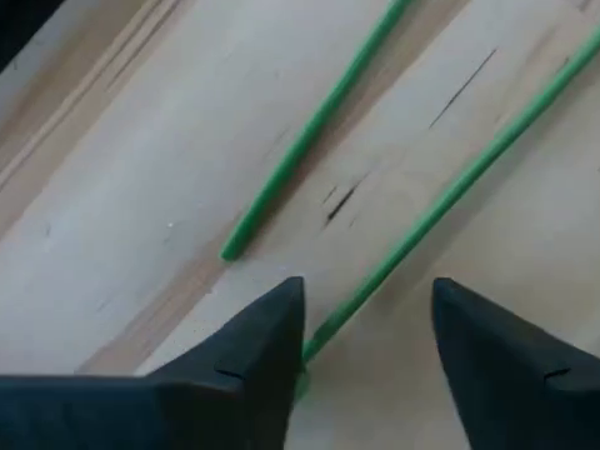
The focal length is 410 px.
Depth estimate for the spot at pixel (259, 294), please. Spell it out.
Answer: Twelve centimetres.
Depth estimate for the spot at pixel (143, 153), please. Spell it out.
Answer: Thirteen centimetres.
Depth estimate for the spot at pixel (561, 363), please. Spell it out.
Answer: Six centimetres.
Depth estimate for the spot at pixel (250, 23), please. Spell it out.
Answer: Twelve centimetres.
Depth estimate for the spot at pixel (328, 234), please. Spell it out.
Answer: Eleven centimetres.
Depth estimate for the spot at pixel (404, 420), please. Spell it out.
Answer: Eleven centimetres.
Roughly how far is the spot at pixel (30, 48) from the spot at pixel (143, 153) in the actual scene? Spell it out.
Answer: Five centimetres.
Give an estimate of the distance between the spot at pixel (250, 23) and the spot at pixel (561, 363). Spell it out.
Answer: Twelve centimetres.
